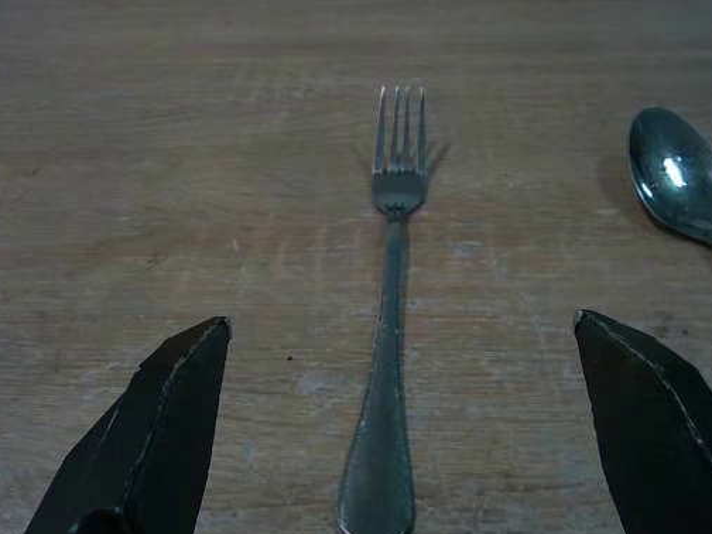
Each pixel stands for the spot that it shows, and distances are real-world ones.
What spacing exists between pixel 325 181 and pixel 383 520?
0.504 feet

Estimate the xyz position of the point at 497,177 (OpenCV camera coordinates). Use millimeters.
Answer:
(64, -40, 260)

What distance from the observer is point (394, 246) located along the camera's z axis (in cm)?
22.8

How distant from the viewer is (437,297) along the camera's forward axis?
0.685 ft

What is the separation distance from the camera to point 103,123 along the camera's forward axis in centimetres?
30.8

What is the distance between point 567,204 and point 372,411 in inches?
5.09

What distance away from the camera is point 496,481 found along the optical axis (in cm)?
15.9

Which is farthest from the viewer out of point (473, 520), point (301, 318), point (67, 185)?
point (67, 185)

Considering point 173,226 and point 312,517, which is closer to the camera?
point 312,517

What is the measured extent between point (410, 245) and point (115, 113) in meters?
0.192

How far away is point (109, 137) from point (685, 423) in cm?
29.4

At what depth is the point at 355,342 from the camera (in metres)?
0.196

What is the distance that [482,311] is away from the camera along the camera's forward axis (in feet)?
0.667

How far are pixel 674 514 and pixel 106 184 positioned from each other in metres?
0.259

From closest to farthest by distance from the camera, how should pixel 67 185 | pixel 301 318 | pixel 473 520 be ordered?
1. pixel 473 520
2. pixel 301 318
3. pixel 67 185

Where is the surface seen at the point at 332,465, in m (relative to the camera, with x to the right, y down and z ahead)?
(-0.007, 0.056, 0.165)

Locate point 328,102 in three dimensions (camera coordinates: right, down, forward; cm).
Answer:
(-1.5, -9.0, 31.4)

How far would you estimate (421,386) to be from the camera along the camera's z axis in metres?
0.182

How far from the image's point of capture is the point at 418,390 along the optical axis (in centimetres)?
18.2

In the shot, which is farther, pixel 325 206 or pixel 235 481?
pixel 325 206

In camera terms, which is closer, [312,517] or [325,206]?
[312,517]

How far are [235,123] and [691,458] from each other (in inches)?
10.74

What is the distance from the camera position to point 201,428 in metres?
0.091
